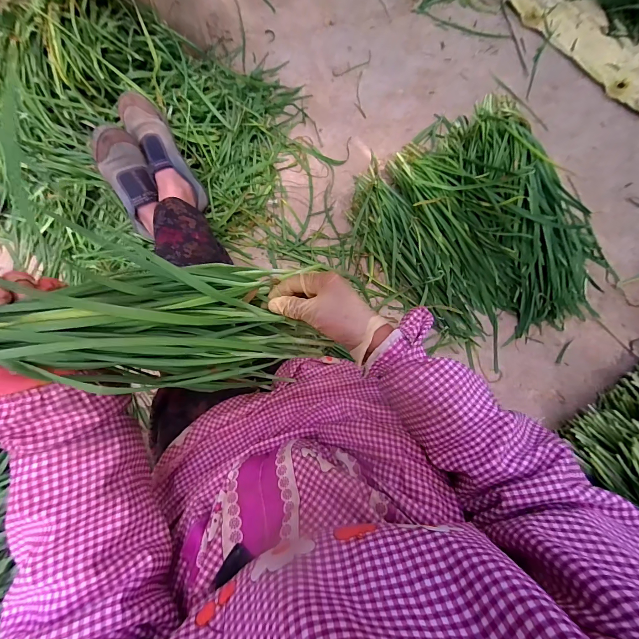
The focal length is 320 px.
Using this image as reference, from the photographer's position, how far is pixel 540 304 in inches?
25.76

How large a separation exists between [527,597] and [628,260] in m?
0.850

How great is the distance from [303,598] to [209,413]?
0.278 metres

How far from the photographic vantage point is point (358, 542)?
22.4cm

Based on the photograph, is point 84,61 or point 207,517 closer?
point 207,517

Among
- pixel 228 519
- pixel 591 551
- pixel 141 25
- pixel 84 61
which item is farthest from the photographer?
pixel 141 25

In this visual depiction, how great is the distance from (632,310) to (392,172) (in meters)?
0.610

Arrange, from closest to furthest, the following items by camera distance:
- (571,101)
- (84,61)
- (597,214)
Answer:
(84,61) < (597,214) < (571,101)

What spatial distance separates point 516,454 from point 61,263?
91.2 centimetres

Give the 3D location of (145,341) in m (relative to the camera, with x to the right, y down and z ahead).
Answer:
(-0.154, 0.020, 0.278)

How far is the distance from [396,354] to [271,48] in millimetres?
985

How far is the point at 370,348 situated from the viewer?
30.7cm

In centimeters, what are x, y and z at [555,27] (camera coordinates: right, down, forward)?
(63.0, -77.9, 84.4)

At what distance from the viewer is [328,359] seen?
0.500m

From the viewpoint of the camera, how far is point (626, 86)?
0.798m

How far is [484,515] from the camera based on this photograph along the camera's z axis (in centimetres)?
28.1

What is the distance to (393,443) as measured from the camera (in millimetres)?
336

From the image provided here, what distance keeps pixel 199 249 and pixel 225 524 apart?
17.15 inches

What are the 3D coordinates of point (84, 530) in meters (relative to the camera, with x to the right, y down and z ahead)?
(-0.189, 0.170, 0.255)

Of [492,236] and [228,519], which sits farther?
[492,236]

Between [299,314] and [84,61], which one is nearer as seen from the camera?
[299,314]

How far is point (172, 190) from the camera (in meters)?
0.620

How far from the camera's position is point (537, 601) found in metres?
0.158
